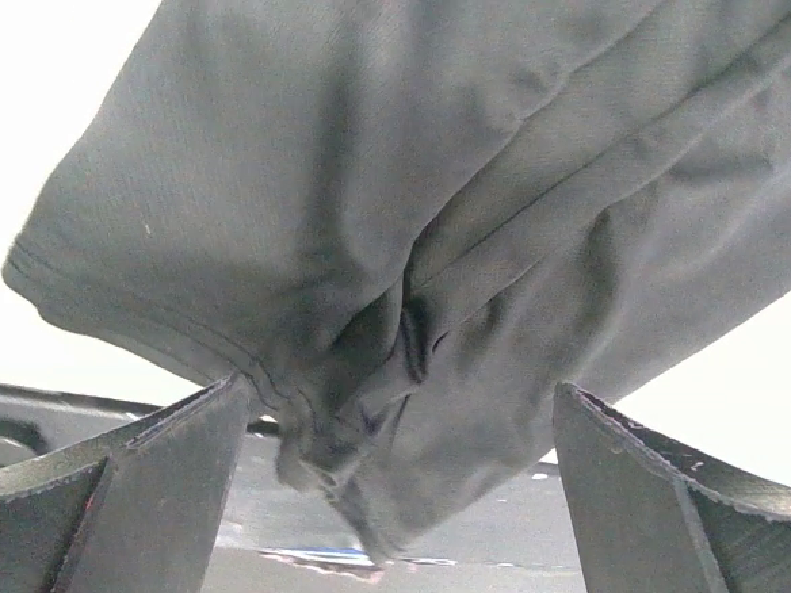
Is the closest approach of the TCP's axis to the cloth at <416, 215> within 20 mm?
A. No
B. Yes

B

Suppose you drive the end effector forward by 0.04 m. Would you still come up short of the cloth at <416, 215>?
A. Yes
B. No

A

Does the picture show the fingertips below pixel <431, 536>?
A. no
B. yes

A

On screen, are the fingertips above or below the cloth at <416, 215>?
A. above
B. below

B

